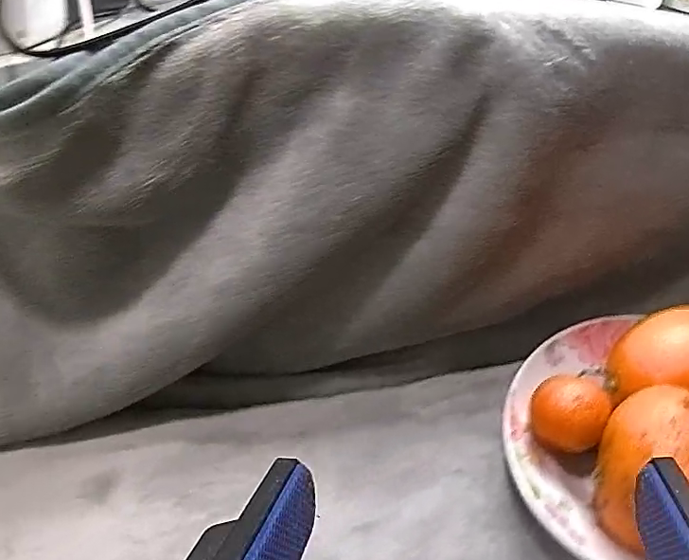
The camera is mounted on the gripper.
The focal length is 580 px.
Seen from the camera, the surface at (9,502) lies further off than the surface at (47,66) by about 0.055 m.
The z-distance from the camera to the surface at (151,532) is 0.240 m.
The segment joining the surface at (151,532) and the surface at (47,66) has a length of 0.200 m.
